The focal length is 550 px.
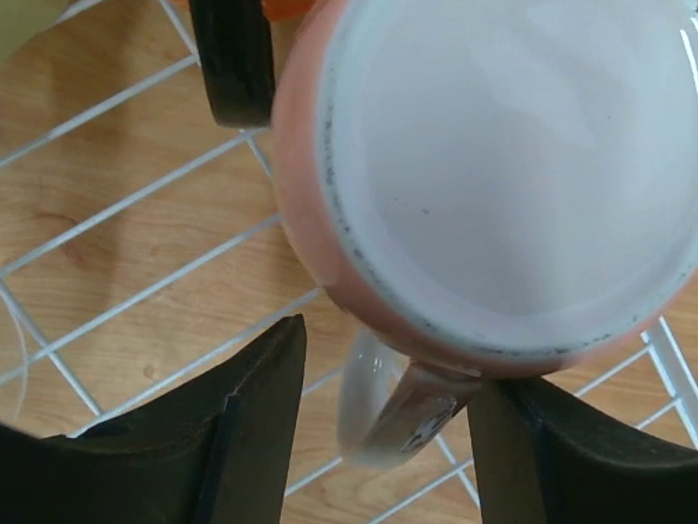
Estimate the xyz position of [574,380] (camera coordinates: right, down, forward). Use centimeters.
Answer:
(10.2, 5.3, 23.6)

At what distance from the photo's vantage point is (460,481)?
0.24 meters

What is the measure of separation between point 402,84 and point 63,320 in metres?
0.18

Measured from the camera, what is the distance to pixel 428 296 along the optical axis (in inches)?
3.43

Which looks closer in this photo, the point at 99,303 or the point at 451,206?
the point at 451,206

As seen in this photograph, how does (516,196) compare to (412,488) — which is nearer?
(516,196)

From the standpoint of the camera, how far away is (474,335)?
0.09 metres

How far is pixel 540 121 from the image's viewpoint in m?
0.08

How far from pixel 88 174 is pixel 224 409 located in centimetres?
15.0

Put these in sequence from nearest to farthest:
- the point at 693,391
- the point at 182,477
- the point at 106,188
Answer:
the point at 182,477, the point at 693,391, the point at 106,188

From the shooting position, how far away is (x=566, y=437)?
74 mm

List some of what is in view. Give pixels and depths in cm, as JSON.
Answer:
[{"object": "pale pink mug", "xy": [516, 141], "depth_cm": 8.3}]

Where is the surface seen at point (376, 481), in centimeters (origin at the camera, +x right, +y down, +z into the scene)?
(1.2, 9.5, 23.2)

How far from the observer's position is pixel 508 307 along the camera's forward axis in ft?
0.29

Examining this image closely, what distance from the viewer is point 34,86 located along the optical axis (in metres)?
0.20

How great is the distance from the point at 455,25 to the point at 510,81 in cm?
1.2

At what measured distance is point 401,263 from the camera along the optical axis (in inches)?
3.40
